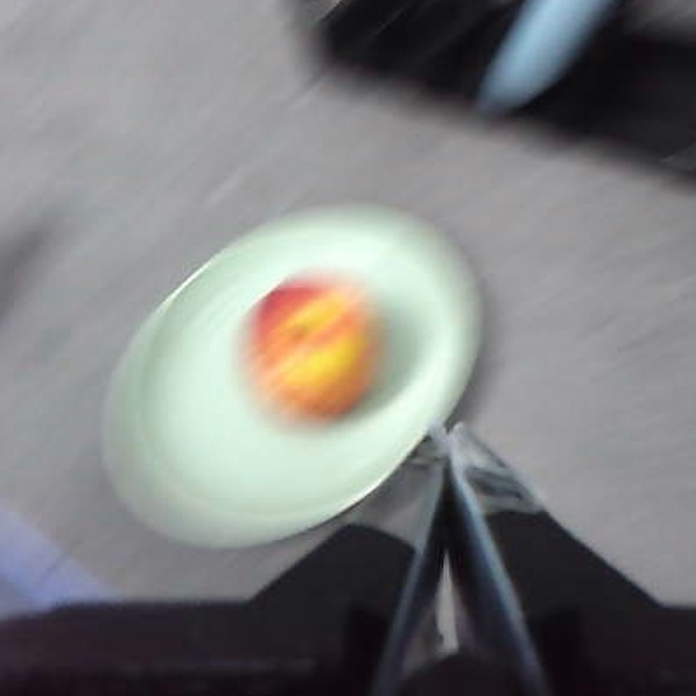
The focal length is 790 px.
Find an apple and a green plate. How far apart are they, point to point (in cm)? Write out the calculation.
Apple: at (312, 335), depth ≈ 39.8 cm
Green plate: at (221, 472), depth ≈ 43.5 cm
Gap across the image ≈ 9.5 cm
Depth gap = 43.5 − 39.8 = 3.7 cm
Straight-line distance = √(gap across the image² + depth gap²) = √(9.5² + 3.7²) = 10.2 cm
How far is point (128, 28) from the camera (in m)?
0.711
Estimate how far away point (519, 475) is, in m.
0.411
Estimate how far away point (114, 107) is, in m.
0.649
